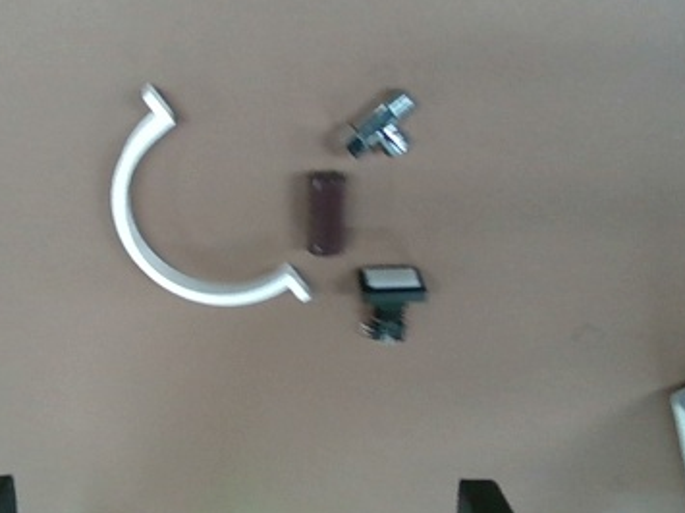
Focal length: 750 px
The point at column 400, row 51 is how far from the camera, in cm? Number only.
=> 54.7
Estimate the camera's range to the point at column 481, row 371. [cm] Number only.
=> 66.4
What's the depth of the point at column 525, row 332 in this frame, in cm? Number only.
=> 65.4
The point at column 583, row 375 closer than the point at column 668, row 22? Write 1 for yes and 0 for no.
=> 0
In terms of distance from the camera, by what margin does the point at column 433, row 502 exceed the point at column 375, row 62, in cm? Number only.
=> 16.5
